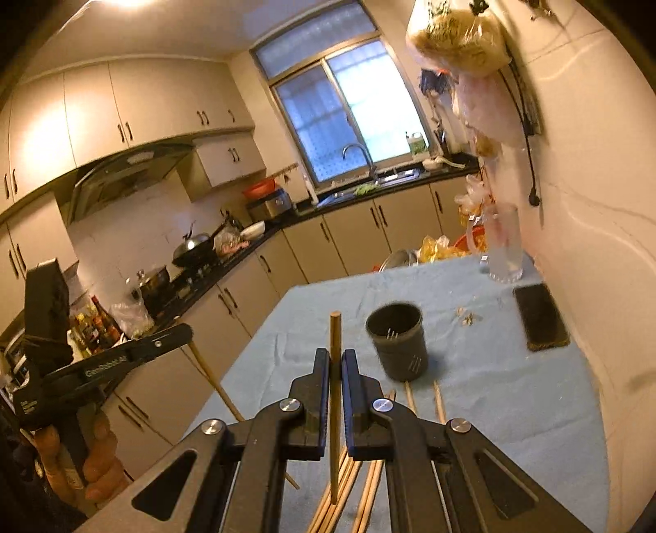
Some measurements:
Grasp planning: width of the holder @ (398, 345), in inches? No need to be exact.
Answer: I'd estimate 3 inches.
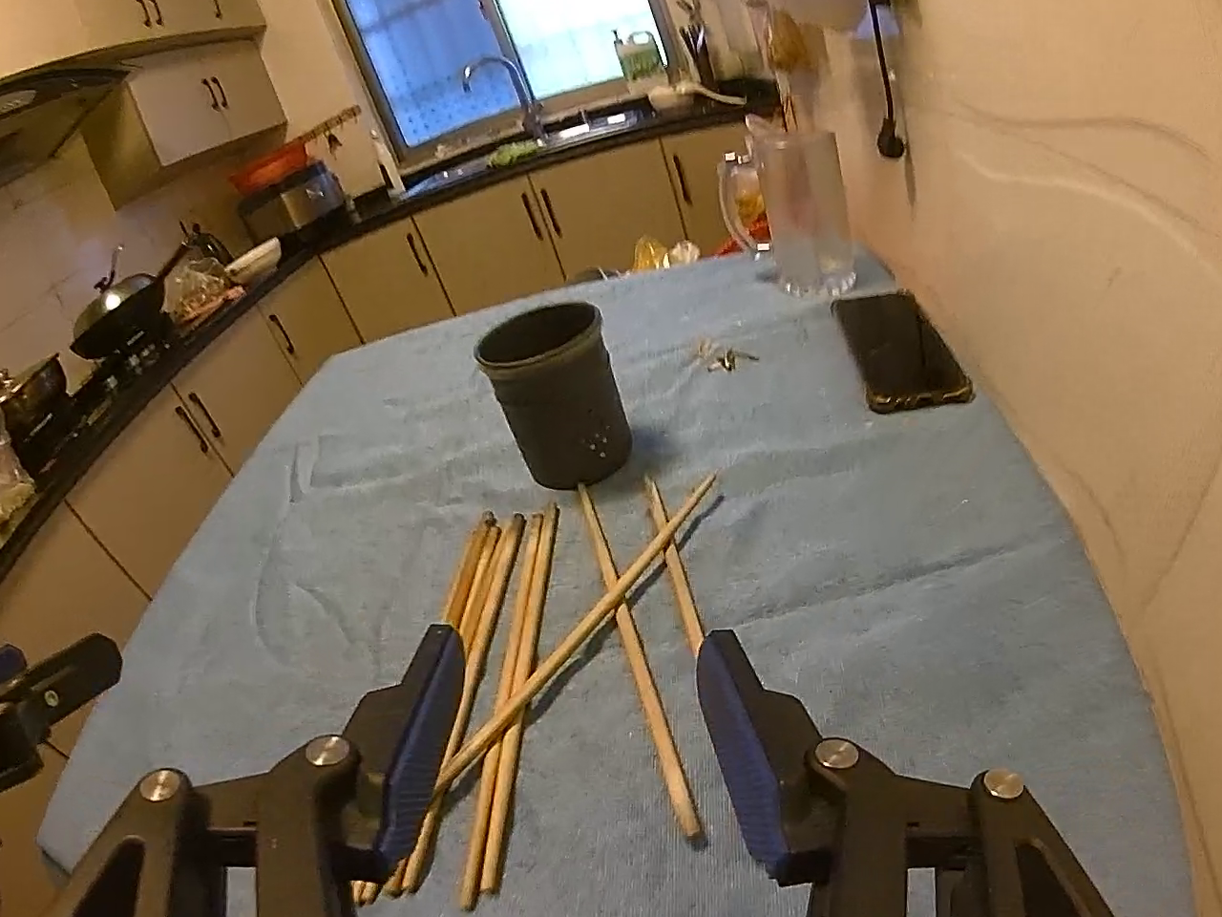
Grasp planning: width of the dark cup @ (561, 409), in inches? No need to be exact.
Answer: I'd estimate 3 inches.
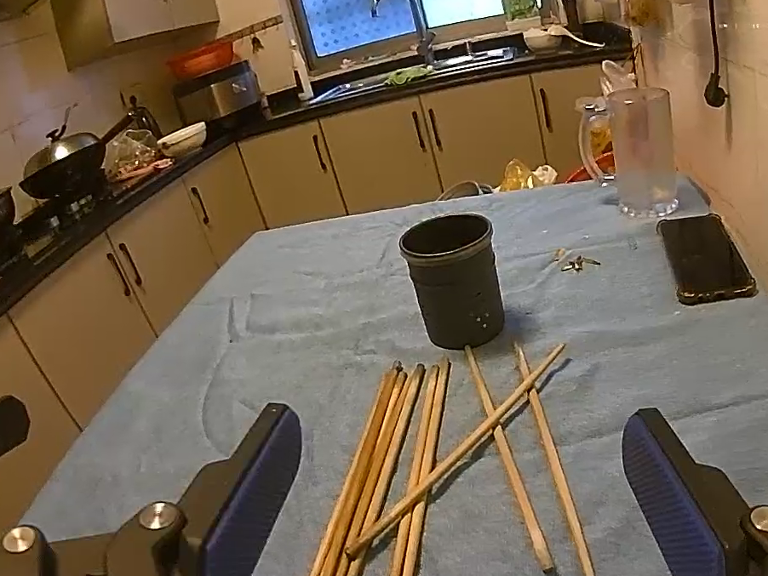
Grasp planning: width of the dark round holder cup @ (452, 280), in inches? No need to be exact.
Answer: I'd estimate 3 inches.
